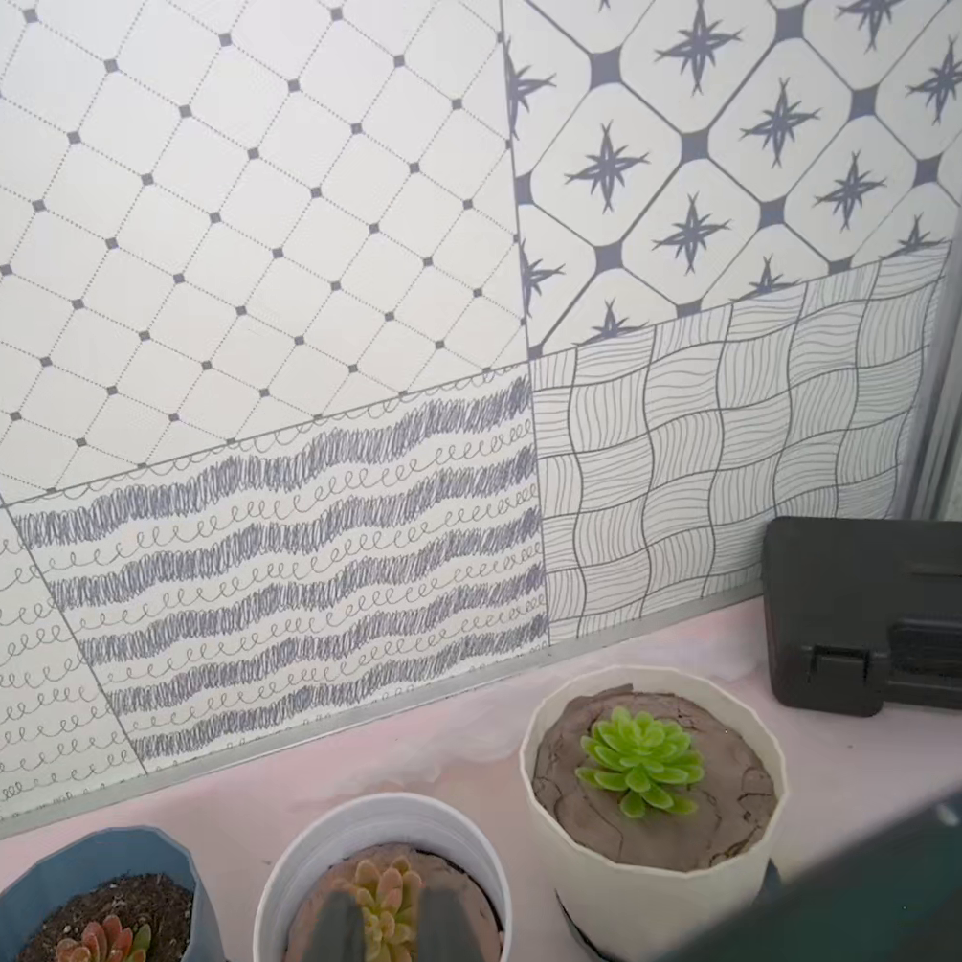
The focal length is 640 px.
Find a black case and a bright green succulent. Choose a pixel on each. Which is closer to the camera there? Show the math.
Black case: at (957, 617), depth: about 47.5 cm
Bright green succulent: at (637, 761), depth: about 34.8 cm
Comparison: 34.8 < 47.5
Closer to the camera: bright green succulent
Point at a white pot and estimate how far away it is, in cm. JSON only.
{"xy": [380, 807], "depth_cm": 36.9}
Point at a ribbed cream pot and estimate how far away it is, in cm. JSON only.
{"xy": [657, 894], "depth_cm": 30.9}
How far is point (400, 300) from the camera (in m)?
0.470
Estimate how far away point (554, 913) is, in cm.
42.3
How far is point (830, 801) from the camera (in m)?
0.449
